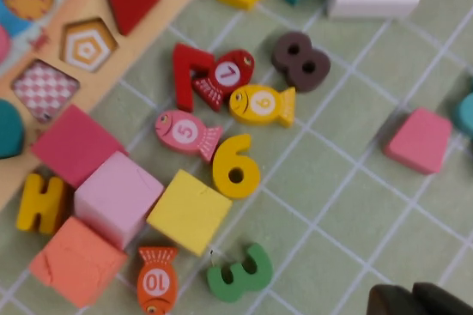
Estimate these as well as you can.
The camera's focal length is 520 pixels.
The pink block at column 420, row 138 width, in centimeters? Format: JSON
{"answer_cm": 3.0}
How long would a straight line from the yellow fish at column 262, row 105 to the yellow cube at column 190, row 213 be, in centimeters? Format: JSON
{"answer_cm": 8.4}
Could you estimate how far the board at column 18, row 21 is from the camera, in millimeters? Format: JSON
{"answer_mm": 334}
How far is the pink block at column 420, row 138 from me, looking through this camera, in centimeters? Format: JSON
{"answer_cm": 32.0}
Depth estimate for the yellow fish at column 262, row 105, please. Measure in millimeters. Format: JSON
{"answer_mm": 319}
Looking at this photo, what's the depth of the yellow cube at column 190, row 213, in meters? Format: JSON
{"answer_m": 0.286}
